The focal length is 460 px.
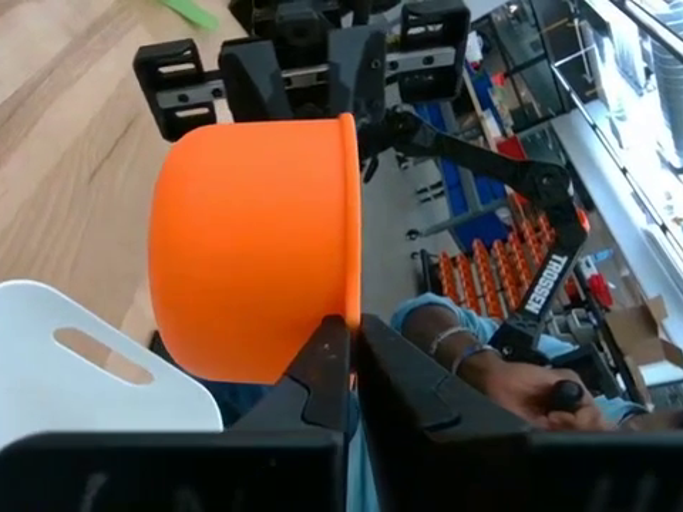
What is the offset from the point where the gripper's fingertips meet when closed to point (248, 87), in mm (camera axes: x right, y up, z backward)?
(-47, 103, -113)

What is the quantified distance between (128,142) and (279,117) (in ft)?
0.727

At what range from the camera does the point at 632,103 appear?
186.11 inches

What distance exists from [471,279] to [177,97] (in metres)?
3.814

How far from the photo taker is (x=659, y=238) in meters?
4.736

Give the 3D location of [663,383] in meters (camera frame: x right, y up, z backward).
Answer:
(1.840, -0.732, -2.779)

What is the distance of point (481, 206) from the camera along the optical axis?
421.0 centimetres

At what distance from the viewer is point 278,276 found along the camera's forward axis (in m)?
0.104

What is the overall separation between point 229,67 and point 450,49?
0.124m

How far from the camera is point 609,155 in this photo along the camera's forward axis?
501.9cm

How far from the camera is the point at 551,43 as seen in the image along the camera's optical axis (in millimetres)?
4954

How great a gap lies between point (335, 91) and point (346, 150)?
0.120 meters

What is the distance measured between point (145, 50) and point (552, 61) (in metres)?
5.607

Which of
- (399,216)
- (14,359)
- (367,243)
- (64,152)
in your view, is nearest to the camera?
(14,359)

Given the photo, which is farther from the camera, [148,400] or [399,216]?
[399,216]

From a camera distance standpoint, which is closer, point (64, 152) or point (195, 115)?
point (195, 115)

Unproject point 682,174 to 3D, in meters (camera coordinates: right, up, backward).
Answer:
(3.228, 0.779, -4.643)

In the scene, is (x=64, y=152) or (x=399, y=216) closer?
(x=64, y=152)

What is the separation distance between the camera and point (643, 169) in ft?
15.932

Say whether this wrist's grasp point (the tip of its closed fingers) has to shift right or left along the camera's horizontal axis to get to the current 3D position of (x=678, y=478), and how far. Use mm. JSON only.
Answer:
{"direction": "right", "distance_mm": 25}

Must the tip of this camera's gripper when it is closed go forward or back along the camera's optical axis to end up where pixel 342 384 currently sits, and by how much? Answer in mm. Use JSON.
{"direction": "back", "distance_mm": 40}

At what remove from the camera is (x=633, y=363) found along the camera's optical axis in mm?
2747

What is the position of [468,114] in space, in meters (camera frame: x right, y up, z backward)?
(1.394, 1.570, -5.245)

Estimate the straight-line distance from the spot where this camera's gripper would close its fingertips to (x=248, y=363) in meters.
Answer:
0.025

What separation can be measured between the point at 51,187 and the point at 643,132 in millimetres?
5590

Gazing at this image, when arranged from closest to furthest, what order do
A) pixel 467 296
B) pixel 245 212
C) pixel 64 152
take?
1. pixel 245 212
2. pixel 64 152
3. pixel 467 296

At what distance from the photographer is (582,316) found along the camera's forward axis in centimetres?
312.4
